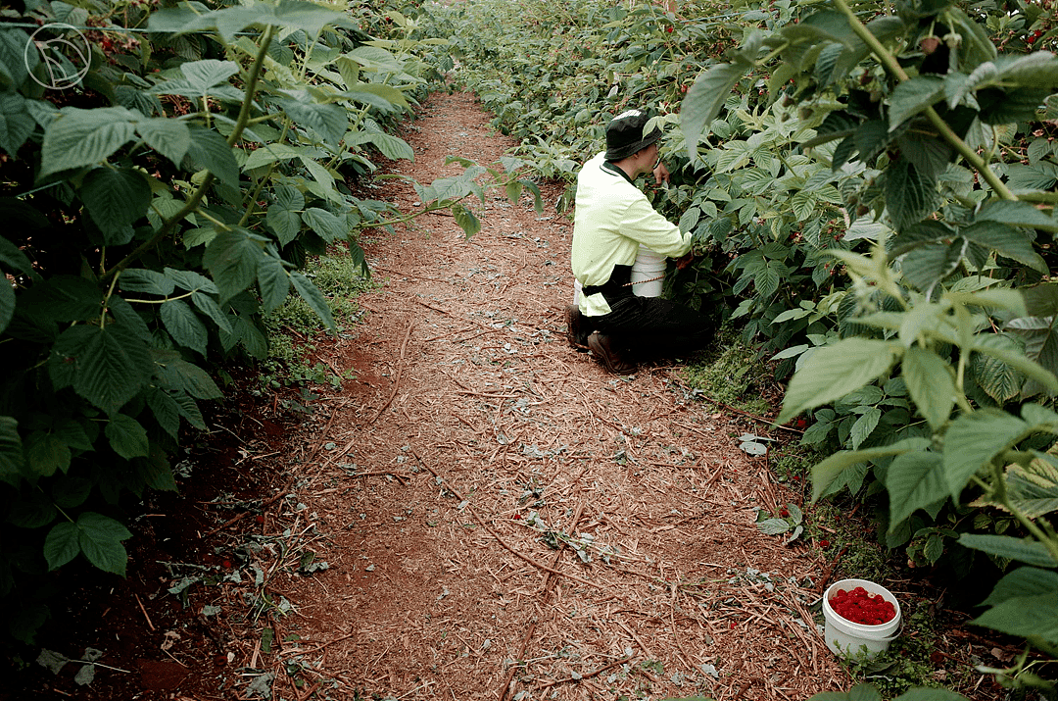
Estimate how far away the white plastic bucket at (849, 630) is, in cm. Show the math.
Edges: (823, 614), (901, 614)
Real size ≈ 25.9 cm
Size in the image = 901 − 823 = 78 px
Focal length ≈ 630 px
Distance from the camera = focal length × real size ÷ size in the image = 630 × 25.9 ÷ 78 = 209.2 cm
